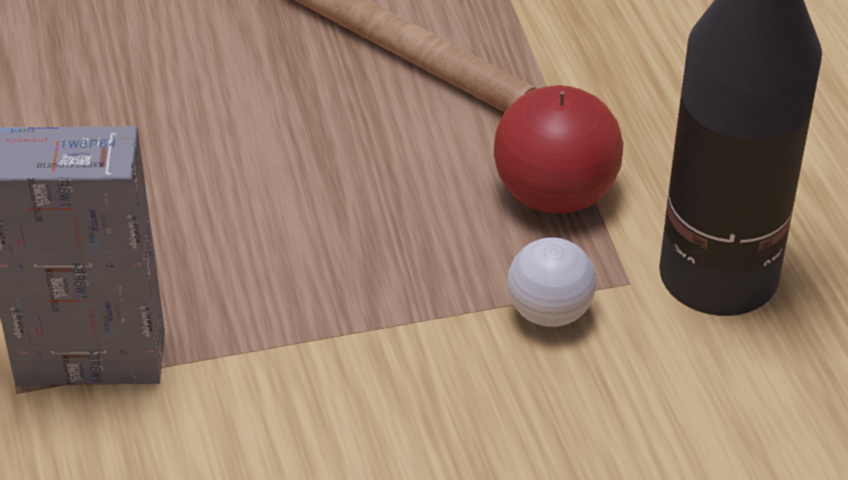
Q: How far off is the spot at pixel <52, 334> from whoever took this picture?
A: 1.18 m
Q: From the camera, how far is the ball seen at <551, 282>?
A: 1.21 m
Q: Now find how far the ball seen at <551, 282> is from the box seen at <78, 258>.
A: 0.28 m
Q: Would you say the box seen at <78, 258> sits under 2 m away from the camera? (Y/N)
A: Y
Q: Is the spot at pixel <420, 121> out past 0.8 m from the camera? (Y/N)
A: Y
Q: Estimate the camera's range to the spot at pixel <701, 306>.
A: 1.25 m
Q: From where this photo was taken, how far away is the spot at pixel <715, 361>?
A: 1.23 m
Q: What is the true 3D distance from the spot at pixel <420, 121> to the spot at pixel <667, 113>?
A: 0.17 m
